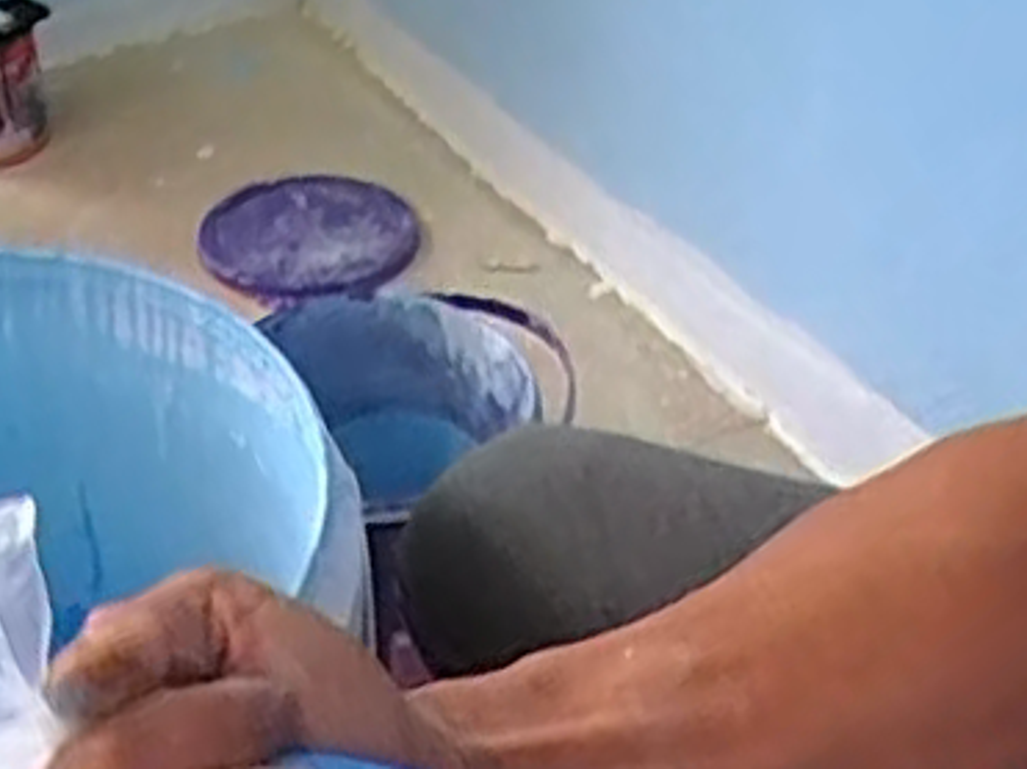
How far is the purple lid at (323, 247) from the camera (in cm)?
130.7
